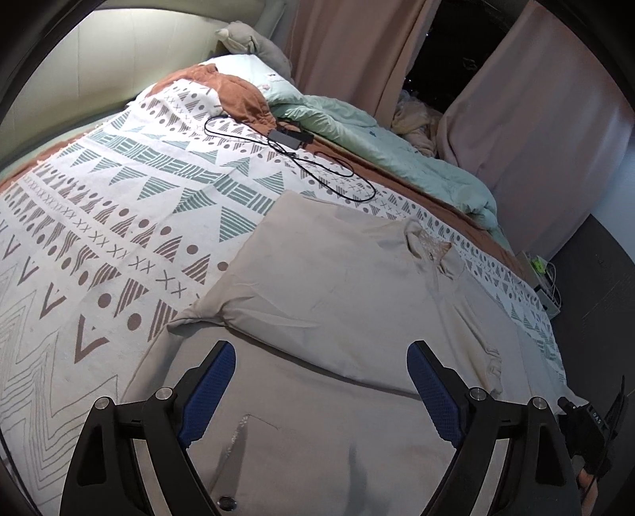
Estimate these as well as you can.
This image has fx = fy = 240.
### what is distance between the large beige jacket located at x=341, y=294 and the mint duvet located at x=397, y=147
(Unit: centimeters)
103.1 cm

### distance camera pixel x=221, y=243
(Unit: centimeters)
29.9 cm

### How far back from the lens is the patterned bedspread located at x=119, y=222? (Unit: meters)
0.239 m

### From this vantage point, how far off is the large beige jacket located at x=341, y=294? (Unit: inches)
12.3 in

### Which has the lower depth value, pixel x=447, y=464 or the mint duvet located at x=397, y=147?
pixel x=447, y=464

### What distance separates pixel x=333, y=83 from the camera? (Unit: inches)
42.6 in

